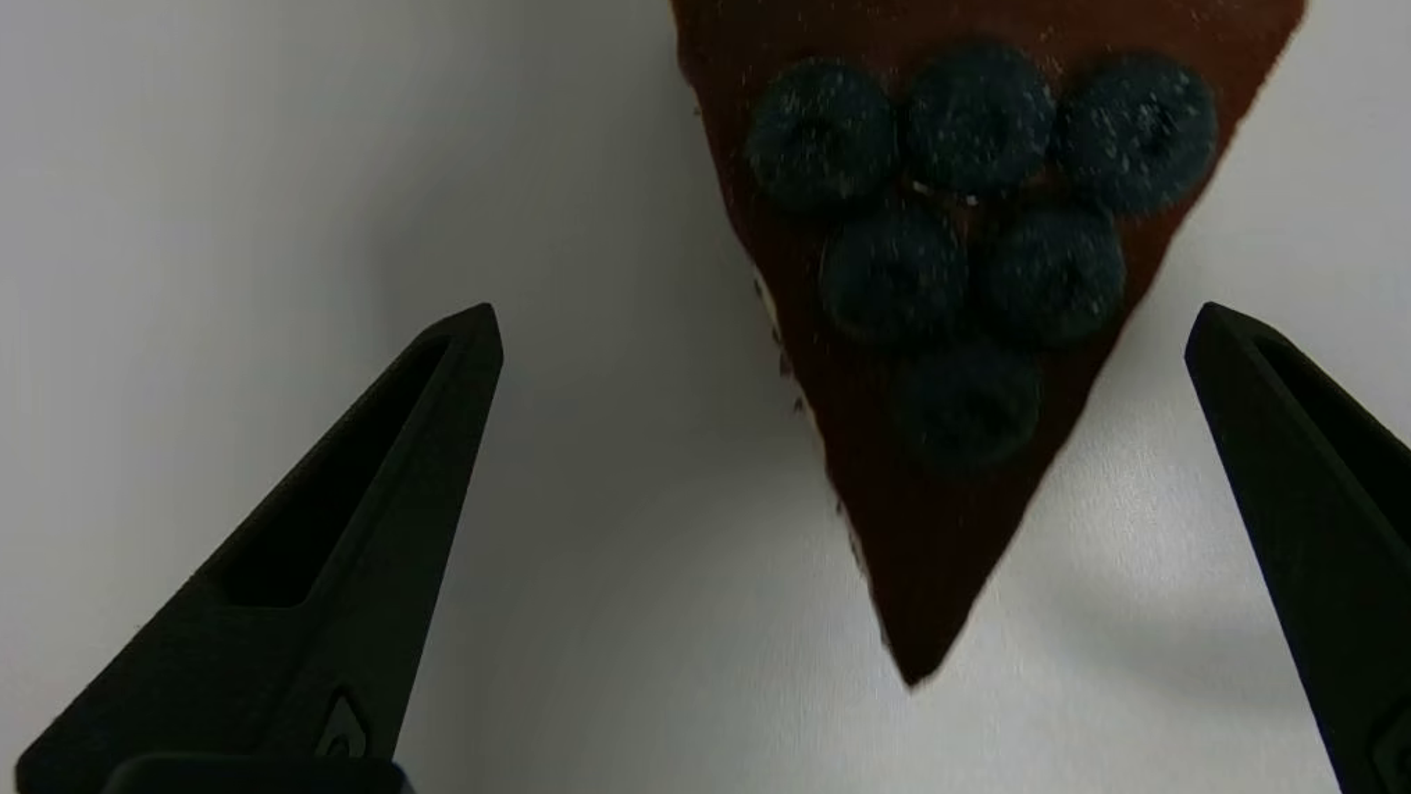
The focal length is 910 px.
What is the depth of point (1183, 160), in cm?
9.9
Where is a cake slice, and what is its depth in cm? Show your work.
Pixel: (975, 78)
Opposite edges: (701, 112), (1114, 342)
Size in pixels = sqrt((1114 - 701)^2 + (342 - 112)^2) = 473 px
Real size ≈ 5.6 cm
Distance from the camera = focal length * real size / size in pixels = 910 * 5.6 / 473 = 10.8 cm
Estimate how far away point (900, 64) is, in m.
0.103
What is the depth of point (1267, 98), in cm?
14.7
